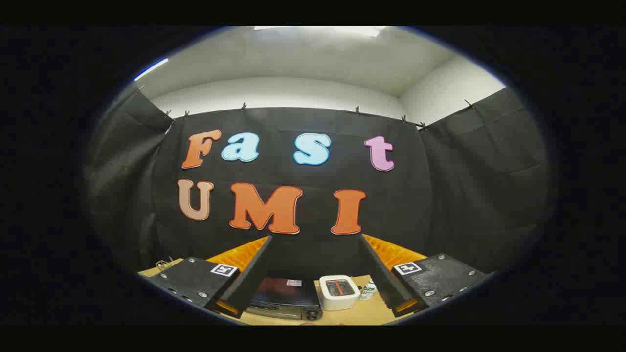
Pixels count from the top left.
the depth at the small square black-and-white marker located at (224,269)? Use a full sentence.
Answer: Seen from the camera, the small square black-and-white marker located at (224,269) lies at a depth of 7.2 cm.
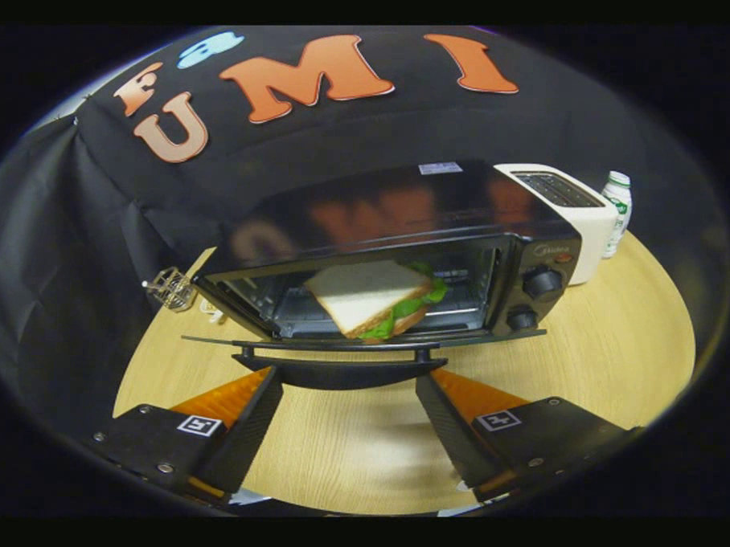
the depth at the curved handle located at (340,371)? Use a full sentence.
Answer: Seen from the camera, the curved handle located at (340,371) lies at a depth of 13.5 cm.
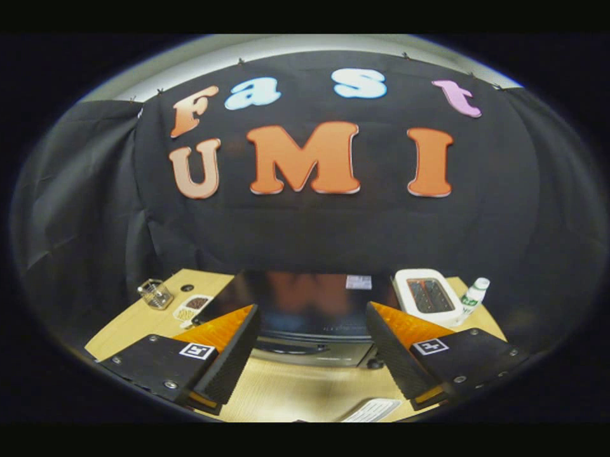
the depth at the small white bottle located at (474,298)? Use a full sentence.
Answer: Seen from the camera, the small white bottle located at (474,298) lies at a depth of 33.9 cm.
